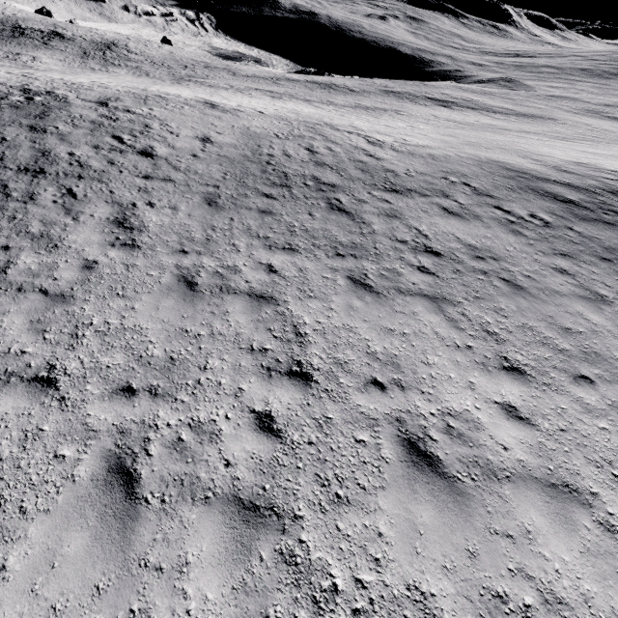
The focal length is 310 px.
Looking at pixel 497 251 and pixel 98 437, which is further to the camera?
pixel 497 251

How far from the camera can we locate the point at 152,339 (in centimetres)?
576

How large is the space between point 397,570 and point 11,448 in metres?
5.16

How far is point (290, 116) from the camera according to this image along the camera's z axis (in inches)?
836

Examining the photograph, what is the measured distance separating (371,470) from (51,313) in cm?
651

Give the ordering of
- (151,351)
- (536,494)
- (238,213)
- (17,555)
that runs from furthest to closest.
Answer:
(238,213), (151,351), (536,494), (17,555)

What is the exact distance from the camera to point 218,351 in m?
5.69

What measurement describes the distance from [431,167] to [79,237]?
14100mm

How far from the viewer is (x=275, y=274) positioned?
7.57 meters

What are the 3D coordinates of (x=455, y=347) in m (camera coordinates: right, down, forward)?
(2.96, 0.77, 6.25)

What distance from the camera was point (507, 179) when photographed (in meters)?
13.9

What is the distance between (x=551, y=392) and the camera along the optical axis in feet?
18.4

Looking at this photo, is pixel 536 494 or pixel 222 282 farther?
pixel 222 282

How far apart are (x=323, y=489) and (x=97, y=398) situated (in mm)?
3705

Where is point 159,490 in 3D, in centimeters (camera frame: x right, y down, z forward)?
(-189, 229, 392)

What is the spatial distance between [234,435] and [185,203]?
793 centimetres

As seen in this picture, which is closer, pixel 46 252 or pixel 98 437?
pixel 98 437

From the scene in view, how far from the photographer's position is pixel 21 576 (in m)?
3.22

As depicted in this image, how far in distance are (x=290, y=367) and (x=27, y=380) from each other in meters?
4.20

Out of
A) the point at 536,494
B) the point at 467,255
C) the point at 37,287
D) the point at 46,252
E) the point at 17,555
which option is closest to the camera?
the point at 17,555

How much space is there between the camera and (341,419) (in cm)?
486

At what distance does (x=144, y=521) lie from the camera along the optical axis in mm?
3650

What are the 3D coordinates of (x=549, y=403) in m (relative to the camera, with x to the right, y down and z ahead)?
(4.22, 1.65, 5.42)
